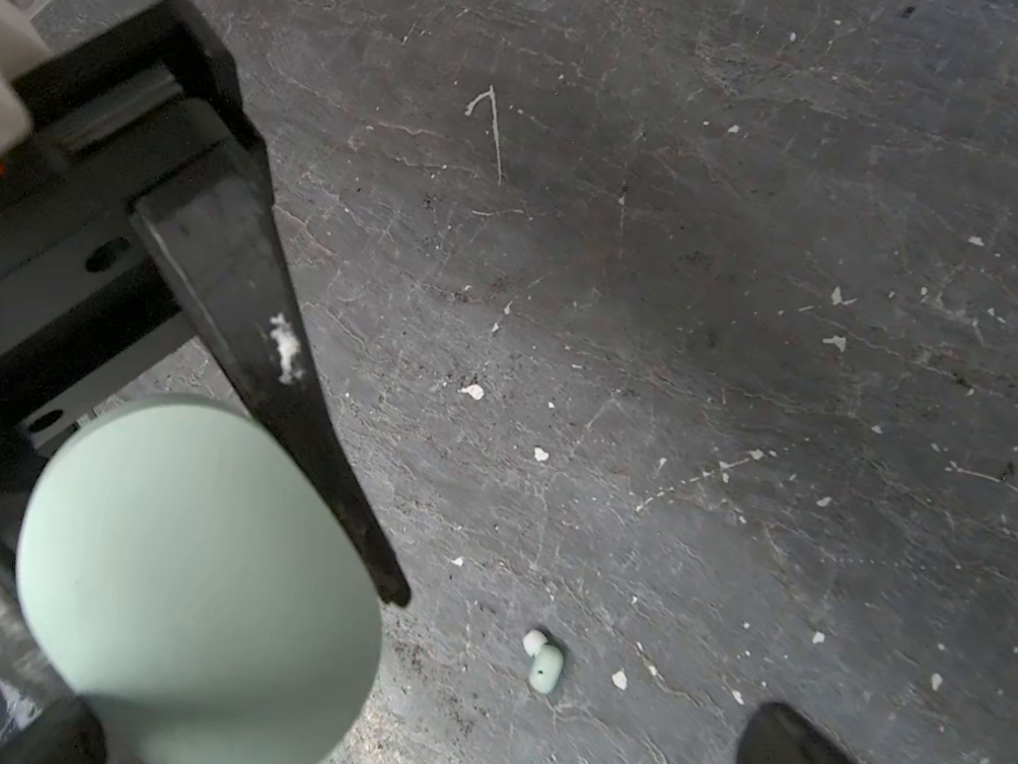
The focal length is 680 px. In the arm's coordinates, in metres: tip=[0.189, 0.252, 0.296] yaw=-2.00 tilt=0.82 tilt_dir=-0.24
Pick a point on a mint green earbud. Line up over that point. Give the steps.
Mint green earbud: pixel (544, 660)
Spot straight below the gripper: (524, 631)
Offset right in the image ≈ 0.010 m
Offset up in the image ≈ -0.012 m
Image right, in the arm's axes = (cos(yaw), sin(yaw)) = (cos(-2.00), sin(-2.00)) = (-0.416, -0.909)
Image up, in the arm's axes = (-sin(yaw), cos(yaw)) = (0.909, -0.416)
Move = offset right × image right + offset up × image up = 0.010 × (-0.416, -0.909) + (-0.012) × (0.909, -0.416) = (-0.015, -0.004) m
New position = tip + move = (0.189, 0.252) + (-0.015, -0.004) = (0.174, 0.248) m
Length of the move = √((-0.015)² + (-0.004)²) = 0.016 m
Lined up to begin with (within 0.02 m)? 0.016 < 0.02, so yes
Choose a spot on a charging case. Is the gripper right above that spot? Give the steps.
Charging case: pixel (200, 597)
Spot straight below the gripper: (524, 631)
Offset right in the image ≈ -0.030 m
Offset up in the image ≈ 0.017 m
Image right, in the arm's axes = (cos(yaw), sin(yaw)) = (cos(-2.00), sin(-2.00)) = (-0.416, -0.909)
Image up, in the arm's axes = (-sin(yaw), cos(yaw)) = (0.909, -0.416)
Move = offset right × image right + offset up × image up = -0.030 × (-0.416, -0.909) + 0.017 × (0.909, -0.416) = (0.028, 0.020) m
New position = tip + move = (0.189, 0.252) + (0.028, 0.020) = (0.217, 0.272) m
Length of the move = √(0.028² + 0.020²) = 0.034 m
Lined up (within 0.02 m)? 0.034 ≥ 0.02, so no
